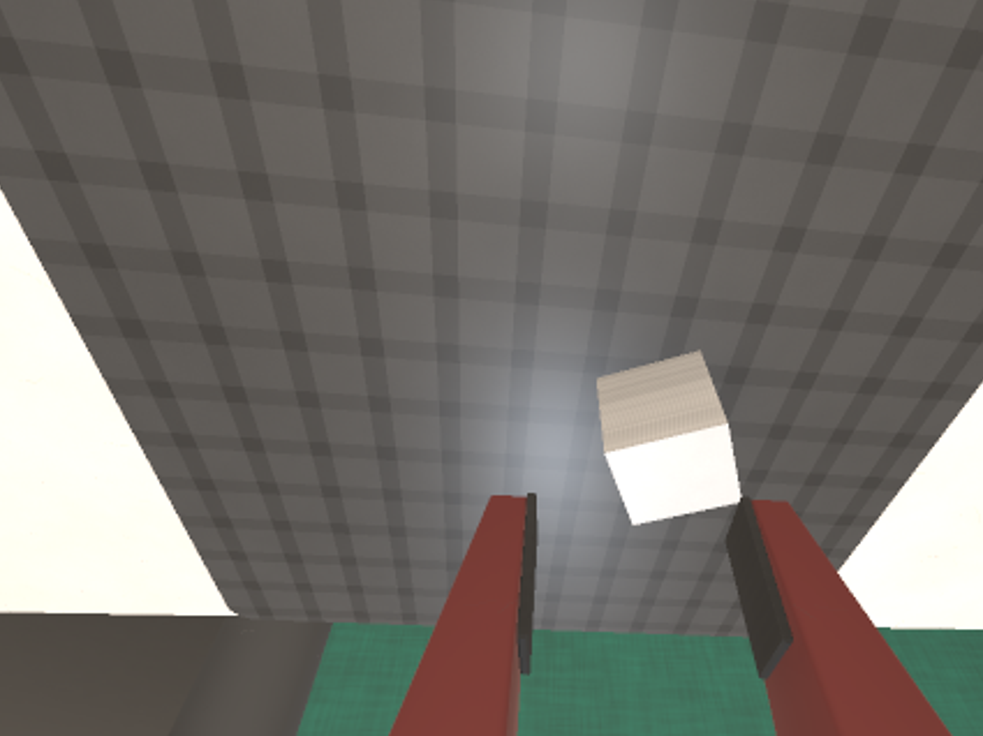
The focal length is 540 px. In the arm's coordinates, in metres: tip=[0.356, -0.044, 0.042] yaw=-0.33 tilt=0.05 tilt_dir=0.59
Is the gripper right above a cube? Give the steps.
Cube: at (667, 438)
Going straight down, the gripper lands at: (603, 309)
Offset right in the picture ≈ 0.019 m
Offset up in the picture ≈ -0.023 m
Picture right, in the arm's axes = (cos(yaw), sin(yaw)) = (cos(-0.33), sin(-0.33)) = (0.946, -0.324)
Picture up, in the arm's axes = (-sin(yaw), cos(yaw)) = (0.324, 0.946)
Move = offset right × picture right + offset up × picture up = 0.019 × (0.946, -0.324) + (-0.023) × (0.324, 0.946) = (0.011, -0.028) m
Target = tip + move = (0.356, -0.044) + (0.011, -0.028) = (0.367, -0.072) m
Distance to move = √(0.011² + (-0.028)²) = 0.030 m
Lined up (within 0.02 m)? 0.030 ≥ 0.02, so no
